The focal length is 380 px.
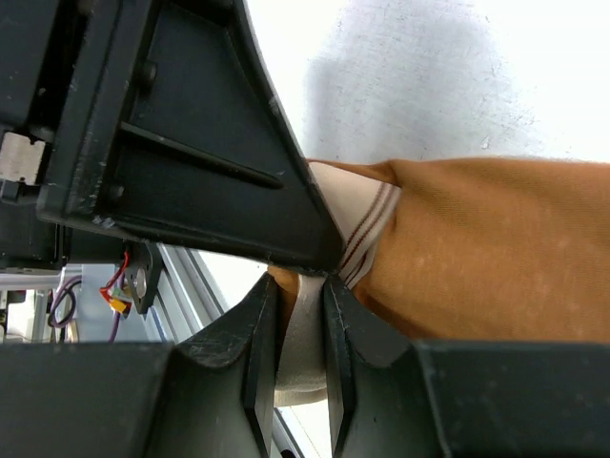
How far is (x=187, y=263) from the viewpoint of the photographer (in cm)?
30.5

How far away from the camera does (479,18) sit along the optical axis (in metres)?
0.120

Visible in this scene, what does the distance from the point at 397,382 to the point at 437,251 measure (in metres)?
0.097

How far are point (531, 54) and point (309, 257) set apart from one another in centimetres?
9.0

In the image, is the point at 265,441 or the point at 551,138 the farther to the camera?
the point at 551,138

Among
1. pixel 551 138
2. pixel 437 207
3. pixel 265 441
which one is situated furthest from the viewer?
pixel 437 207

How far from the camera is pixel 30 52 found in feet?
0.257

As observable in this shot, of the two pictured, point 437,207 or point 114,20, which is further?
point 437,207

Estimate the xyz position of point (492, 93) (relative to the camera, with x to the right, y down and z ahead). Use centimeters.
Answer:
(5.9, -4.2, 11.6)

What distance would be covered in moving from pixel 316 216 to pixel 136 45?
0.233ft

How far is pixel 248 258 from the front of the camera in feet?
0.379

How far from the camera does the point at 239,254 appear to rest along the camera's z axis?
0.367 ft

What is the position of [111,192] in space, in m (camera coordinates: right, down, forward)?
(-0.046, -0.009, 0.090)

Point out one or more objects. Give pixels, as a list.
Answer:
- band [361, 216]

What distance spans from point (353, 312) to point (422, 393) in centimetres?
6.7

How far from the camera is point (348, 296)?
11.1 centimetres

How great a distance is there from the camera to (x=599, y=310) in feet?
0.295

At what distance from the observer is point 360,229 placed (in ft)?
0.460
